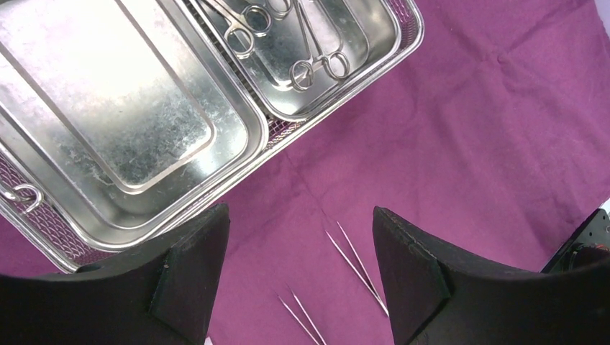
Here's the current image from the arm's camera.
Question: Under 200 millimetres from the camera, the spot at pixel (488, 79)? (yes/no)
Answer: no

Question: Under 510 millimetres from the camera, the spot at pixel (119, 96)? (yes/no)
Answer: yes

Question: Under 100 millimetres from the camera, the spot at pixel (75, 33)? (yes/no)
Answer: no

Question: Under 800 millimetres from the camera, the spot at pixel (457, 75)? (yes/no)
Answer: yes

Question: Under 700 millimetres from the camera, the spot at pixel (339, 184)? (yes/no)
Answer: yes

Question: Under 300 millimetres from the camera, the spot at pixel (480, 192)? (yes/no)
Answer: no

